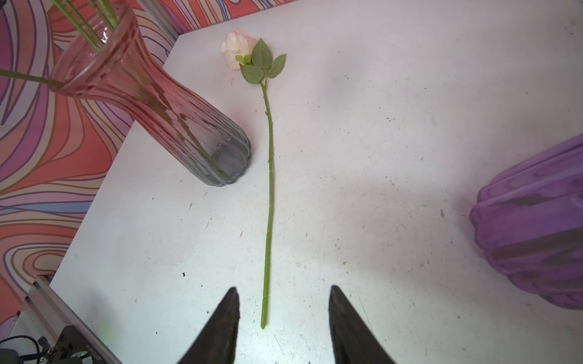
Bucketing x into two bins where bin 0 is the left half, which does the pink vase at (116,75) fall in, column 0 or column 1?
column 0
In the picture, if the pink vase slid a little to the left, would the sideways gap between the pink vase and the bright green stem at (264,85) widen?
yes
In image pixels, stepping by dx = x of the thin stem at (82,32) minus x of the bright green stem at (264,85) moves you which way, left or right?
left
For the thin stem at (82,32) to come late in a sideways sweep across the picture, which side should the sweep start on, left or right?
right
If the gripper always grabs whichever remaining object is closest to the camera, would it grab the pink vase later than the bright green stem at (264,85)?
no
